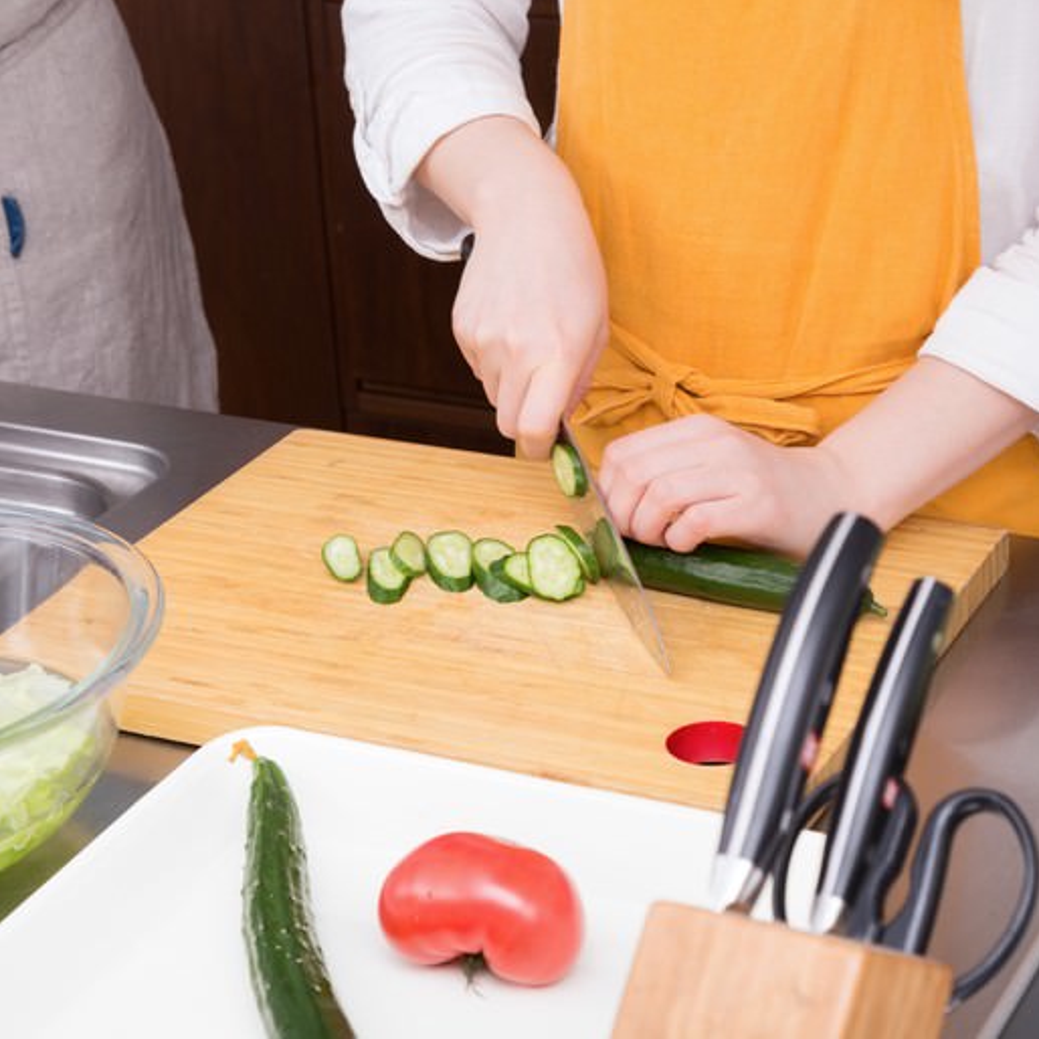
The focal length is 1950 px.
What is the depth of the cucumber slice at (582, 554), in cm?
134.9
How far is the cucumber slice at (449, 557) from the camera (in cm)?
135.2
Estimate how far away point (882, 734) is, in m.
0.589
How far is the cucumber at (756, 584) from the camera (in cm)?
130.2
